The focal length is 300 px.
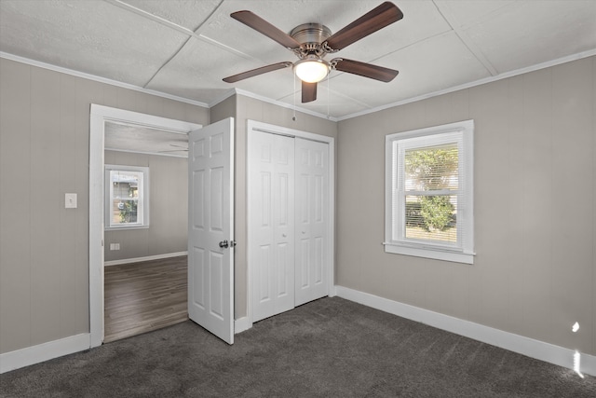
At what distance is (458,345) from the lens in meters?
2.86

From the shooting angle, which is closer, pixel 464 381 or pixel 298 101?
pixel 464 381

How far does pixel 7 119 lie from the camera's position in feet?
8.06

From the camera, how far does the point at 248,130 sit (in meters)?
3.30

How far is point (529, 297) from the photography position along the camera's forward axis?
8.78ft

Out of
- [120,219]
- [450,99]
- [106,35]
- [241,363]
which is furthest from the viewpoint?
[120,219]

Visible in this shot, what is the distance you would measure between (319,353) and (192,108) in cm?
295

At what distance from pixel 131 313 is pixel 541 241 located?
4388 millimetres

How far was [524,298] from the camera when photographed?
8.86ft

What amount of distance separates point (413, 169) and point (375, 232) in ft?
3.00

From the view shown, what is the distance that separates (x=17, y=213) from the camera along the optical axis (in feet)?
8.19

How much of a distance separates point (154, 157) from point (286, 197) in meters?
4.46

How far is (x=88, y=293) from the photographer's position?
2.82 metres

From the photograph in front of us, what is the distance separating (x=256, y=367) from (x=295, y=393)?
457mm

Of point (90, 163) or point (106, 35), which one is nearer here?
point (106, 35)

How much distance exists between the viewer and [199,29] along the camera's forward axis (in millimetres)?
2053

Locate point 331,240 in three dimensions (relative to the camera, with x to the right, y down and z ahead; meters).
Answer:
(0.48, 0.59, 4.25)

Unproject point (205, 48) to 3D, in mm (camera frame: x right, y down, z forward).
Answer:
(-706, -1150, 2293)

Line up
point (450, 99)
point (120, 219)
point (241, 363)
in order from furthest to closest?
point (120, 219) → point (450, 99) → point (241, 363)

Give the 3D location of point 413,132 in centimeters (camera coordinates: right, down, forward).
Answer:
(132, -76, 346)

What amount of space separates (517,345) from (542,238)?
995 mm

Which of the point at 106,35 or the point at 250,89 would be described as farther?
the point at 250,89

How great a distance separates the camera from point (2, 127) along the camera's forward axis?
95.9 inches
